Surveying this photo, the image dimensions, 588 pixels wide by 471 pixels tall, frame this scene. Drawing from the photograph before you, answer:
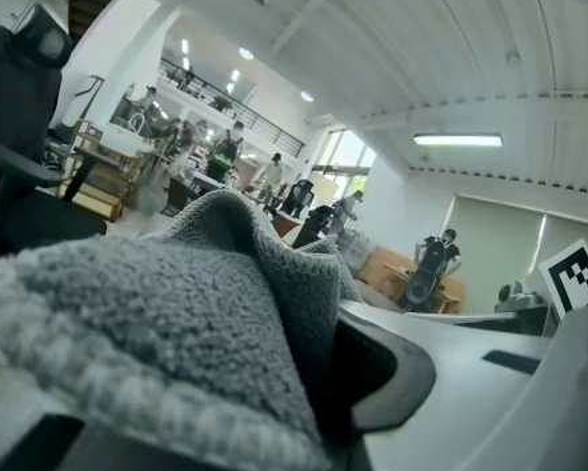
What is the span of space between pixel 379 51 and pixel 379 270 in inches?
153.61

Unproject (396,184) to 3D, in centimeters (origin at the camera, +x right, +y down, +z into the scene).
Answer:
(251.8, -117.3, 452.7)

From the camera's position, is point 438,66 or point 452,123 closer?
point 438,66

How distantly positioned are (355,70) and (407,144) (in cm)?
192.3

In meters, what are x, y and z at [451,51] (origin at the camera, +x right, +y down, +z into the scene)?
(1.549, -1.667, 1.140)

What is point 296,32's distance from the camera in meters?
1.73

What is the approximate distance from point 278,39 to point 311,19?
1.758ft

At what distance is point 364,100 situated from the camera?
2.65 m

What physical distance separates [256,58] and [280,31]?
0.52 m

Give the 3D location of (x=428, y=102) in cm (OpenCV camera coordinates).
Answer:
(180.8, -167.7, 200.8)

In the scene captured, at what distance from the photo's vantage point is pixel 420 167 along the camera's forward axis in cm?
396.3

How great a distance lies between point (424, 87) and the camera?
1799 mm

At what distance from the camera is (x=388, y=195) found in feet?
15.24

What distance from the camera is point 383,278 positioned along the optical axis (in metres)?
3.96

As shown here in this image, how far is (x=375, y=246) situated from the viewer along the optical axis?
4620 millimetres

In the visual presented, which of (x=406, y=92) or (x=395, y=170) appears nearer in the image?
(x=406, y=92)

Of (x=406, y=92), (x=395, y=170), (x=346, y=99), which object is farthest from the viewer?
(x=395, y=170)

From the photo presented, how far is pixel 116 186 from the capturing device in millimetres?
1784

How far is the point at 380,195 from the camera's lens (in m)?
4.83

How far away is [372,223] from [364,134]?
2.29 m

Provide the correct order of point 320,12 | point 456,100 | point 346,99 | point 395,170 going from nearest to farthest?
point 320,12
point 456,100
point 346,99
point 395,170

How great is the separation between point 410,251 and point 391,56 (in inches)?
141.30

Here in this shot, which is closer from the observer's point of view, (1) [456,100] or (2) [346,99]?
(1) [456,100]
